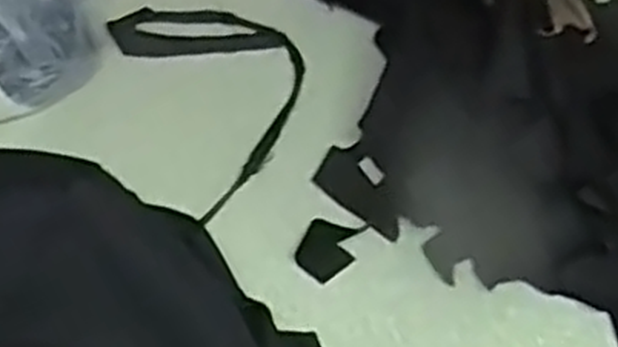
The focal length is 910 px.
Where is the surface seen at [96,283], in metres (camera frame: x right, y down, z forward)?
(-0.116, 0.060, 0.487)

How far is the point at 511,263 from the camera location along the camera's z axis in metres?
0.609

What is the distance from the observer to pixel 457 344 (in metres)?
0.579

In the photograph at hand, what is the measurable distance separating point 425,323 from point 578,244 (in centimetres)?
11.2

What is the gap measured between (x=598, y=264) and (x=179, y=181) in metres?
0.298

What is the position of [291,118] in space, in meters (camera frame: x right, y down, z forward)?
(-0.015, -0.043, 0.732)

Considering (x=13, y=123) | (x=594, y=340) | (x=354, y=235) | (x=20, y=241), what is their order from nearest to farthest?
(x=20, y=241) < (x=594, y=340) < (x=354, y=235) < (x=13, y=123)

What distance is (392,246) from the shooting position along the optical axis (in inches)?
25.02

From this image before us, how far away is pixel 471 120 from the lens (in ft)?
2.103

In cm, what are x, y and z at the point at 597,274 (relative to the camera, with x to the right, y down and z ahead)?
(18.7, 6.6, 60.4)

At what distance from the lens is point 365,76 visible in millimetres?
771

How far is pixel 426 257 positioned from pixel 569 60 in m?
0.158

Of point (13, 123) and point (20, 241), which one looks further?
point (13, 123)

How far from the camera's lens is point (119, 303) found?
1.597 feet

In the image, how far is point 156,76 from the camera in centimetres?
77.2

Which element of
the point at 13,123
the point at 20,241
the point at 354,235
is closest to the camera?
the point at 20,241

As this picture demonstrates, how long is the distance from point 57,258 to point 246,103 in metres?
0.286

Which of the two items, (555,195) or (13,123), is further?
(13,123)

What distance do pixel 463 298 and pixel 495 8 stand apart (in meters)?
0.206

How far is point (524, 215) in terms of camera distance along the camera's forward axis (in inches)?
23.84

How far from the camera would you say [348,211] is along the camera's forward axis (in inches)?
26.15

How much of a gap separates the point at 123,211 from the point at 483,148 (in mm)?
249

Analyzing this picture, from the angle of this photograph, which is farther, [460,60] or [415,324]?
[460,60]
